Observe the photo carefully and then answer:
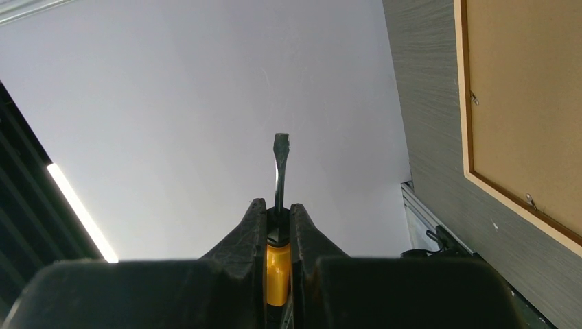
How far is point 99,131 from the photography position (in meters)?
0.787

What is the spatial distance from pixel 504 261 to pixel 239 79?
26.60 inches

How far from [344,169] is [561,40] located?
0.621m

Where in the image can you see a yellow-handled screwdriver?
[278,275]

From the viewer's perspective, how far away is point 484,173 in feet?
1.478

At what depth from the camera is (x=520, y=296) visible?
474mm

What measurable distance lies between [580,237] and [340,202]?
0.620 metres

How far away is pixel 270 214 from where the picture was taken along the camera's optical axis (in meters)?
0.120

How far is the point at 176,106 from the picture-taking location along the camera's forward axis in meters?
0.775

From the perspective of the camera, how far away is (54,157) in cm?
80.6

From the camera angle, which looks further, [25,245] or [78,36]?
[25,245]

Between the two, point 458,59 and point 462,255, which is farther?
point 462,255

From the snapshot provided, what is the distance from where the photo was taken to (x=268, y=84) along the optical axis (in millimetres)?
771

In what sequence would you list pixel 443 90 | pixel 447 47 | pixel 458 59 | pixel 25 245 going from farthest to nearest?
pixel 25 245 → pixel 443 90 → pixel 447 47 → pixel 458 59

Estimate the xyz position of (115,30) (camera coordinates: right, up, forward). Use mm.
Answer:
(-410, 329, 701)

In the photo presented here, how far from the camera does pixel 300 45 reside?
0.740 m

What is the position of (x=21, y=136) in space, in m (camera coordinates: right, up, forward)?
(-1.854, 0.225, 2.047)

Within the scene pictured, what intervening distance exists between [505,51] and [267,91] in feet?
1.761
